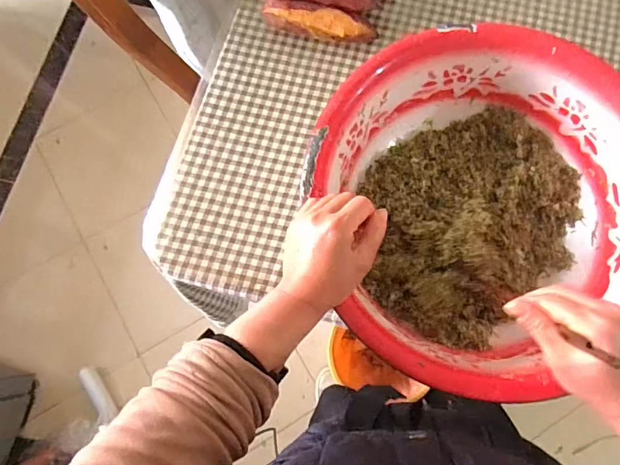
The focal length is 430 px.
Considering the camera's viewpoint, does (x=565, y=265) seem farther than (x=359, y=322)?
Yes

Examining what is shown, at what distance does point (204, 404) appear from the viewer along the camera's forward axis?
0.313m

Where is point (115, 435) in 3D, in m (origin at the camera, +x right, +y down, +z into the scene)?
(-0.122, 0.130, 0.295)

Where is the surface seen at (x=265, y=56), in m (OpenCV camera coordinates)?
(-0.059, -0.251, 0.624)

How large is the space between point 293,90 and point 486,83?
0.855 ft

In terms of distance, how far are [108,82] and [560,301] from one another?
192.2 cm

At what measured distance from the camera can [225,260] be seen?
0.571m

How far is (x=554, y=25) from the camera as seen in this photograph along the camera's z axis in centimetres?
58.8

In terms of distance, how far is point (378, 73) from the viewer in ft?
1.521

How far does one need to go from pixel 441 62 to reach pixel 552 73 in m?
0.128

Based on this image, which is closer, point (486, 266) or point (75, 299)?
point (486, 266)

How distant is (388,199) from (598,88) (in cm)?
26.2

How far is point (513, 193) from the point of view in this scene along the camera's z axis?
0.496 meters

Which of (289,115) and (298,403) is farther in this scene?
(298,403)

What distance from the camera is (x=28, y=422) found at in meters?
1.363

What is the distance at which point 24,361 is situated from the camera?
1.432 metres

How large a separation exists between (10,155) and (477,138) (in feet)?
5.257

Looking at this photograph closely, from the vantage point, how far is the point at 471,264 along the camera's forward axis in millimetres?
470

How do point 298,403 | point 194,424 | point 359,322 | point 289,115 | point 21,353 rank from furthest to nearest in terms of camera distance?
point 21,353, point 298,403, point 289,115, point 359,322, point 194,424

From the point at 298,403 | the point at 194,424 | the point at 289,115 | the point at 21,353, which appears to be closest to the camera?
the point at 194,424

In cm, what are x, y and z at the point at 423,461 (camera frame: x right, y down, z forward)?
(7.4, 14.7, 26.9)

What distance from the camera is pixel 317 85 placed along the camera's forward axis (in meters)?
0.607

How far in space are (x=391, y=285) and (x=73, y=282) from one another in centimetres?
127.6
